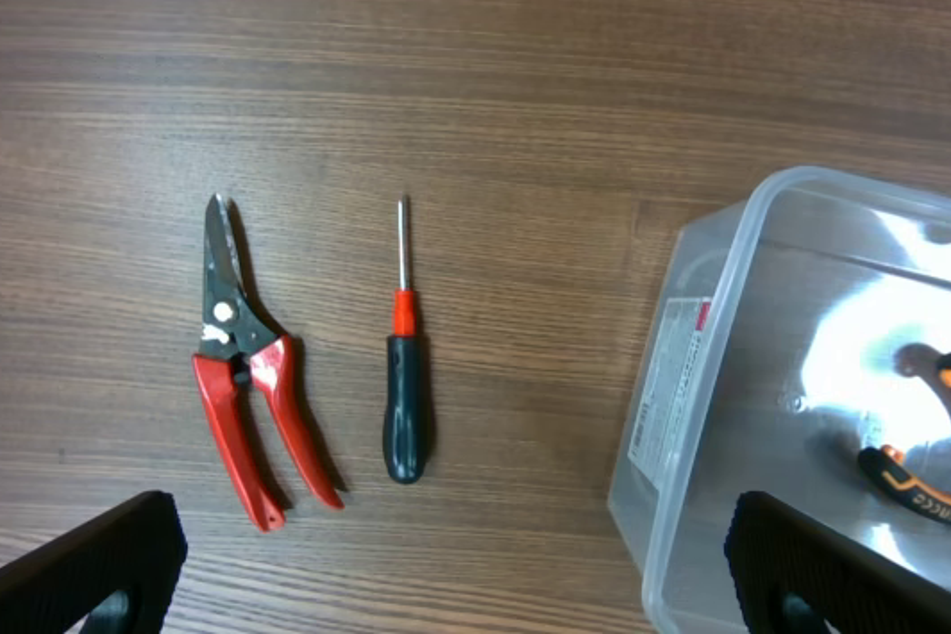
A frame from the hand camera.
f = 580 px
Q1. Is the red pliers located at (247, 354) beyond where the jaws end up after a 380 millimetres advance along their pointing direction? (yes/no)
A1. no

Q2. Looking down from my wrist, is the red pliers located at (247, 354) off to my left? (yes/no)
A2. yes

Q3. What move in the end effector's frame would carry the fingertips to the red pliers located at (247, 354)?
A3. left by 107 millimetres / down by 75 millimetres / forward by 183 millimetres

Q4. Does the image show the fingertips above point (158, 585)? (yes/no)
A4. yes

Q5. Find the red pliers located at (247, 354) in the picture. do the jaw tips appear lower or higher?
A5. lower

